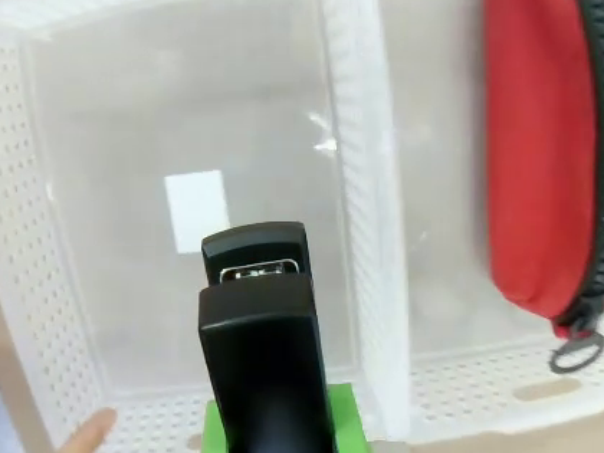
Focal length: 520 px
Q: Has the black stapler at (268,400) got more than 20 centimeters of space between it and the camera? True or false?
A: False.
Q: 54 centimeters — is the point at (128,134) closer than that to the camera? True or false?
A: True.
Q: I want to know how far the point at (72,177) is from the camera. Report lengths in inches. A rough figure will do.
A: That's 11 inches.
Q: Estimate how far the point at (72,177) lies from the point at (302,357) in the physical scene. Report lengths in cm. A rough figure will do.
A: ~23 centimeters
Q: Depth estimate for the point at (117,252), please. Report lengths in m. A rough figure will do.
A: I'd say 0.30 meters.
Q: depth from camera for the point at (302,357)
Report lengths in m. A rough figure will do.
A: Approximately 0.12 meters.
